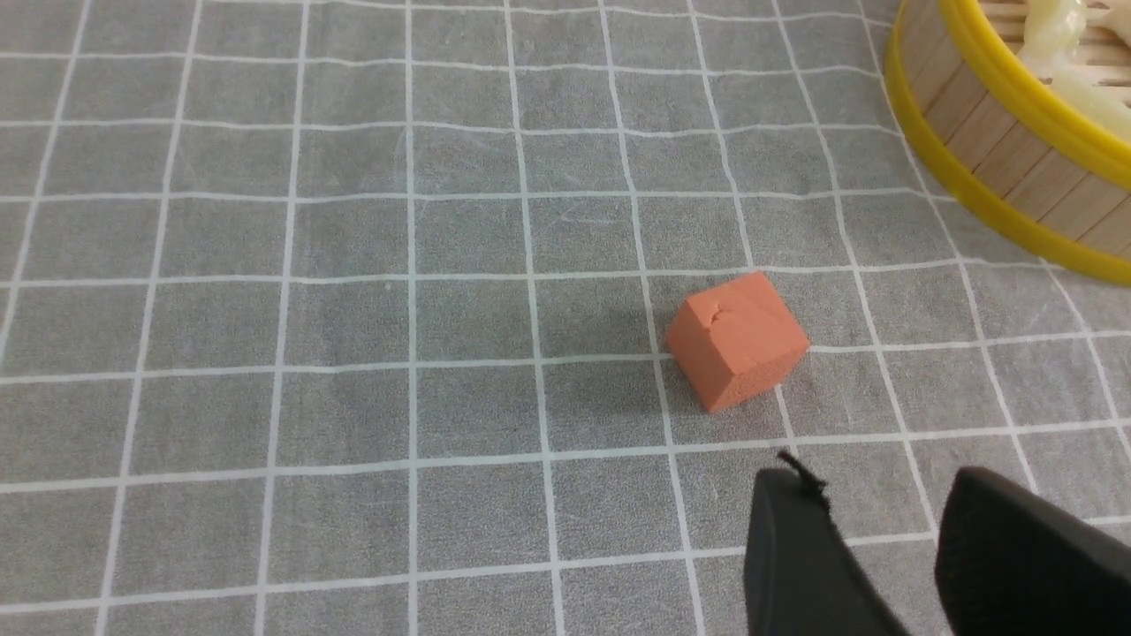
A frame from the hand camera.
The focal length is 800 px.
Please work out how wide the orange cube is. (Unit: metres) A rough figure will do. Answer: around 0.05 meters
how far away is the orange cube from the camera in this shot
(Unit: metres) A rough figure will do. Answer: around 0.29 meters
